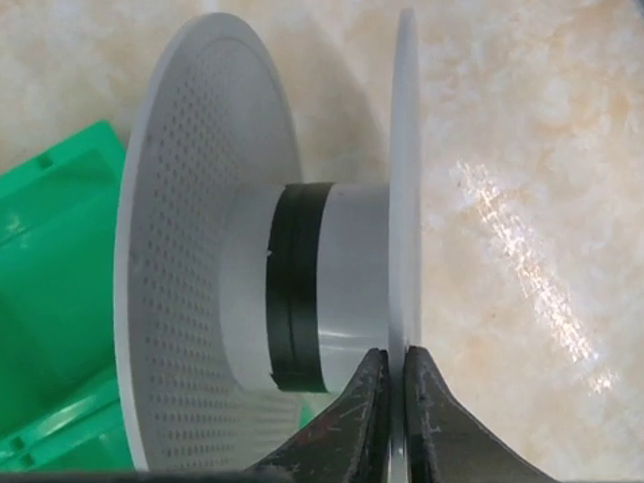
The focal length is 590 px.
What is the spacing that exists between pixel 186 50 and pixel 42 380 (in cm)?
28.4

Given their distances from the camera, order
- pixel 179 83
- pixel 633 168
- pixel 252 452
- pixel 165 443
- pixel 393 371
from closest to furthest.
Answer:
pixel 393 371 → pixel 165 443 → pixel 179 83 → pixel 252 452 → pixel 633 168

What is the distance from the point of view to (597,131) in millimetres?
350

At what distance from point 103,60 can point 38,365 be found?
191mm

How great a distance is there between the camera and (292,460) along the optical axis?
0.256ft

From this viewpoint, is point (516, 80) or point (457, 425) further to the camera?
point (516, 80)

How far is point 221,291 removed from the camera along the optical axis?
0.190m

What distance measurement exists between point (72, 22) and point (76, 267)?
14.5cm

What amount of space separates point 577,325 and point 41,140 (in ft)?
1.153

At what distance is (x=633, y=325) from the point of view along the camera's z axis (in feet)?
1.165

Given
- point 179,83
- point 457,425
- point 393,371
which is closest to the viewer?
point 457,425

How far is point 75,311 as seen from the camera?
0.387 meters

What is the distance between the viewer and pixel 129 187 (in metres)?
0.153

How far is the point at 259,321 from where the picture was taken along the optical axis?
0.620 feet

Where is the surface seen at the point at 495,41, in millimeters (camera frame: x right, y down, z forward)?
(107, -123, 353)

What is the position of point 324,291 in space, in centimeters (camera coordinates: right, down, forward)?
(0.1, 1.6, 18.7)

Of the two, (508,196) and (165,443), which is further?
(508,196)

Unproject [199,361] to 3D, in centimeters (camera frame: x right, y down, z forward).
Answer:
(-3.5, 3.5, 17.5)

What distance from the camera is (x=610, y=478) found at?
1.194 feet

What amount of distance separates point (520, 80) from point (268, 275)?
0.784 feet

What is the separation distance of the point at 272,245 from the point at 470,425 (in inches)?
4.70

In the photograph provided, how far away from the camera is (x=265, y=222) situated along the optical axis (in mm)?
204

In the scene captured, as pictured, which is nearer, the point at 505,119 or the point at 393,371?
the point at 393,371
